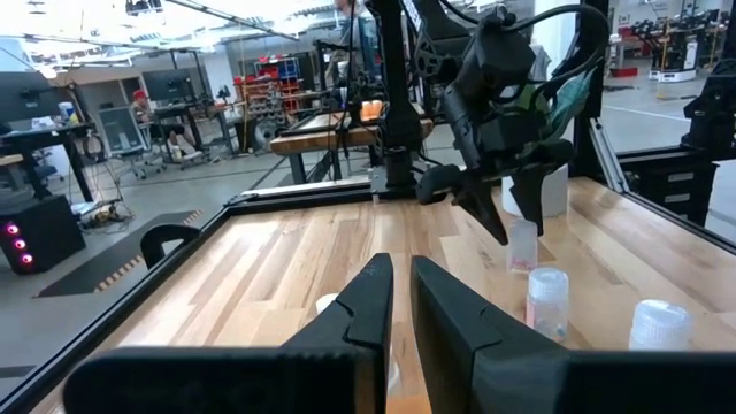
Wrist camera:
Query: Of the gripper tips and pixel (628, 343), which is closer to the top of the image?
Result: The gripper tips.
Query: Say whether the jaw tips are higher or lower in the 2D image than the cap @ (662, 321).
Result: Higher.
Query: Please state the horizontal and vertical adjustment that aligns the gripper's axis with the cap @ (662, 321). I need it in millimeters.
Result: Right by 194 mm, down by 106 mm.
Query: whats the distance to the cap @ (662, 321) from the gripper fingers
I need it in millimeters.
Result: 252 mm.
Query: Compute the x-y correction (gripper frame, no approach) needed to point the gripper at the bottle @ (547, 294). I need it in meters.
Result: Right by 0.140 m, down by 0.120 m.
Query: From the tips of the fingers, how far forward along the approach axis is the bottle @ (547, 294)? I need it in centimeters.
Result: 17.6 cm.
